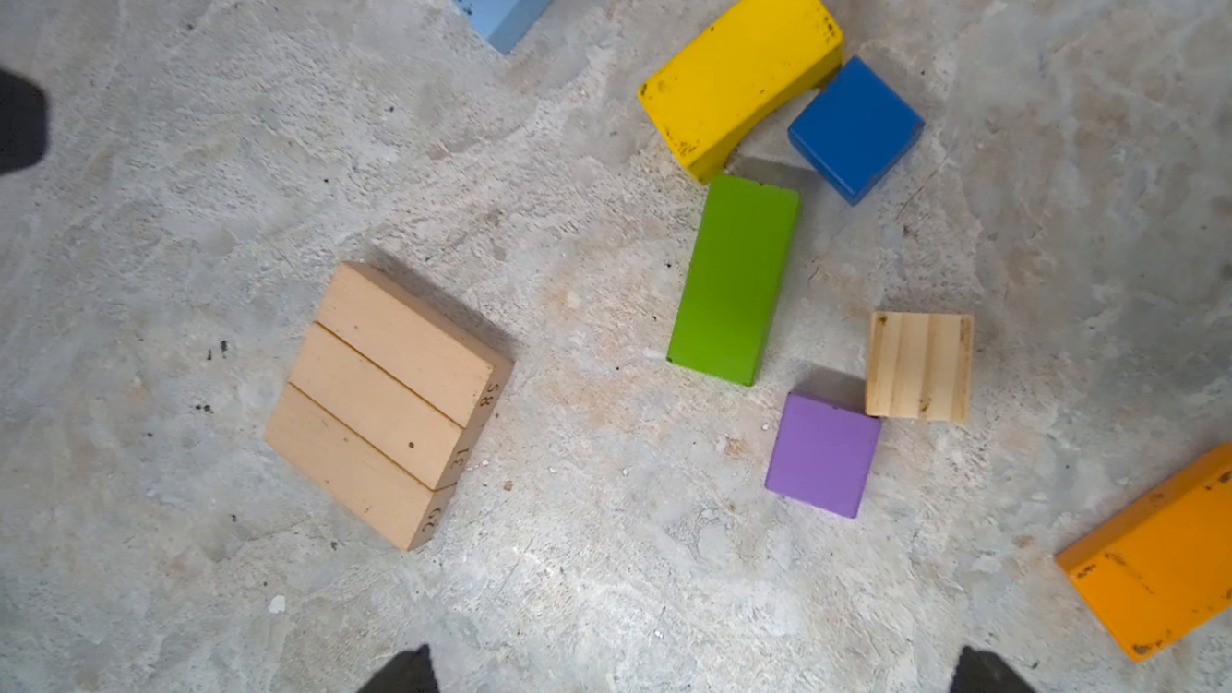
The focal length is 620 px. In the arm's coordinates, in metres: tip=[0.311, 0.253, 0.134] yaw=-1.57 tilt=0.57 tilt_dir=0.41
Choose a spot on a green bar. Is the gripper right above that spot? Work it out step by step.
Green bar: at (734, 279)
Spot straight below the gripper: (773, 514)
Error right in the picture ≈ -0.010 m
Error up in the picture ≈ 0.072 m
Picture right, in the arm's axes = (cos(yaw), sin(yaw)) = (cos(-1.57), sin(-1.57)) = (0.001, -1.000)
Picture up, in the arm's axes = (-sin(yaw), cos(yaw)) = (1.000, 0.001)
Move = error right × picture right + error up × picture up = -0.010 × (0.001, -1.000) + 0.072 × (1.000, 0.001) = (0.072, 0.010) m
New position = tip + move = (0.311, 0.253) + (0.072, 0.010) = (0.383, 0.263) m
Distance to move = √(0.072² + 0.010²) = 0.073 m
Lined up (within 0.02 m)? 0.073 ≥ 0.02, so no
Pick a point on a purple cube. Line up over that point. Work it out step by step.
Purple cube: at (822, 453)
Spot straight below the gripper: (773, 514)
Error right in the picture ≈ 0.017 m
Error up in the picture ≈ 0.021 m
Picture right, in the arm's axes = (cos(yaw), sin(yaw)) = (cos(-1.57), sin(-1.57)) = (0.001, -1.000)
Picture up, in the arm's axes = (-sin(yaw), cos(yaw)) = (1.000, 0.001)
Move = error right × picture right + error up × picture up = 0.017 × (0.001, -1.000) + 0.021 × (1.000, 0.001) = (0.021, -0.017) m
New position = tip + move = (0.311, 0.253) + (0.021, -0.017) = (0.332, 0.236) m
Distance to move = √(0.021² + (-0.017)²) = 0.027 m
Lined up before the move (within 0.02 m)? 0.027 ≥ 0.02, so no
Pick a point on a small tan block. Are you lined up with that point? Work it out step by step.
Small tan block: at (921, 364)
Spot straight below the gripper: (773, 514)
Error right in the picture ≈ 0.046 m
Error up in the picture ≈ 0.046 m
Picture right, in the arm's axes = (cos(yaw), sin(yaw)) = (cos(-1.57), sin(-1.57)) = (0.001, -1.000)
Picture up, in the arm's axes = (-sin(yaw), cos(yaw)) = (1.000, 0.001)
Move = error right × picture right + error up × picture up = 0.046 × (0.001, -1.000) + 0.046 × (1.000, 0.001) = (0.046, -0.046) m
New position = tip + move = (0.311, 0.253) + (0.046, -0.046) = (0.357, 0.207) m
Distance to move = √(0.046² + (-0.046)²) = 0.065 m
Lined up (within 0.02 m)? 0.065 ≥ 0.02, so no
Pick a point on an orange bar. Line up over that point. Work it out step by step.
Orange bar: at (1195, 552)
Spot straight below the gripper: (773, 514)
Error right in the picture ≈ 0.117 m
Error up in the picture ≈ -0.001 m
Picture right, in the arm's axes = (cos(yaw), sin(yaw)) = (cos(-1.57), sin(-1.57)) = (0.001, -1.000)
Picture up, in the arm's axes = (-sin(yaw), cos(yaw)) = (1.000, 0.001)
Move = error right × picture right + error up × picture up = 0.117 × (0.001, -1.000) + (-0.001) × (1.000, 0.001) = (-0.001, -0.117) m
New position = tip + move = (0.311, 0.253) + (-0.001, -0.117) = (0.310, 0.136) m
Distance to move = √((-0.001)² + (-0.117)²) = 0.117 m
Lined up before the move (within 0.02 m)? 0.117 ≥ 0.02, so no
